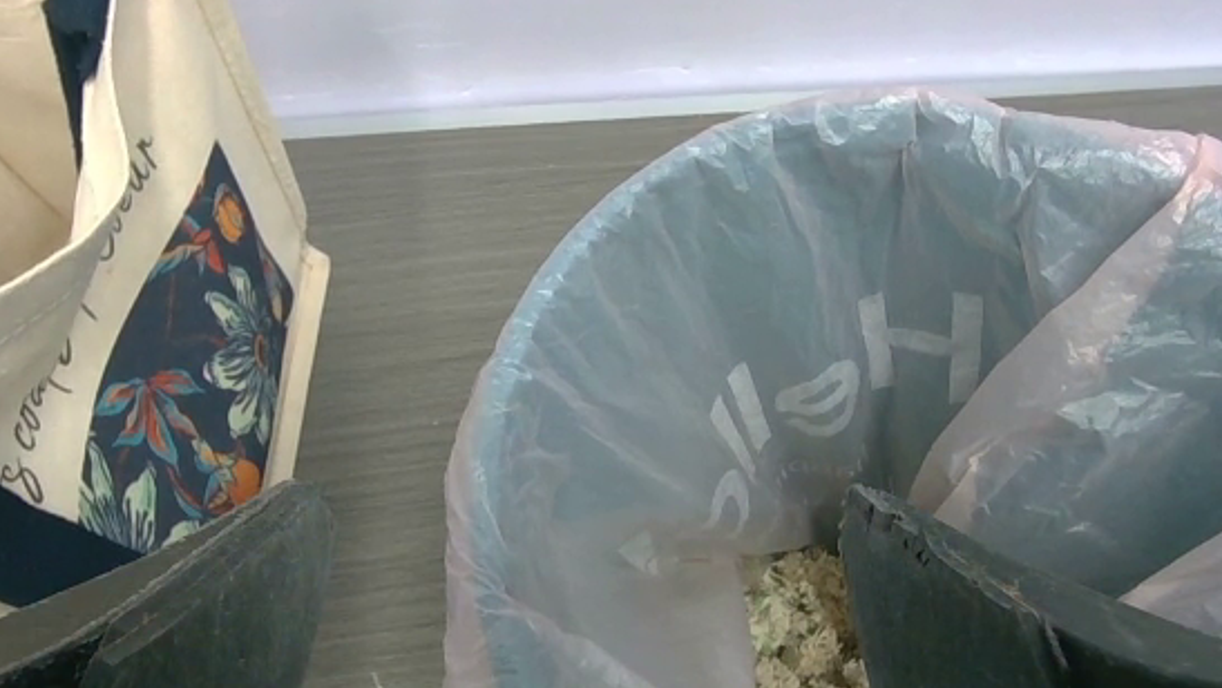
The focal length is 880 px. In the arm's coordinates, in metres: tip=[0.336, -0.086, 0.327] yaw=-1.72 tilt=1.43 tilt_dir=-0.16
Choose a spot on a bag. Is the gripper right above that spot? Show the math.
Bag: at (128, 320)
Spot straight below the gripper: (572, 614)
Offset right in the image ≈ -0.169 m
Offset up in the image ≈ 0.142 m
Image right, in the arm's axes = (cos(yaw), sin(yaw)) = (cos(-1.72), sin(-1.72)) = (-0.149, -0.989)
Image up, in the arm's axes = (-sin(yaw), cos(yaw)) = (0.989, -0.149)
Move = offset right × image right + offset up × image up = -0.169 × (-0.149, -0.989) + 0.142 × (0.989, -0.149) = (0.166, 0.146) m
Target = tip + move = (0.336, -0.086) + (0.166, 0.146) = (0.502, 0.060) m
Length of the move = √(0.166² + 0.146²) = 0.221 m
Lined up (within 0.02 m)? 0.221 ≥ 0.02, so no
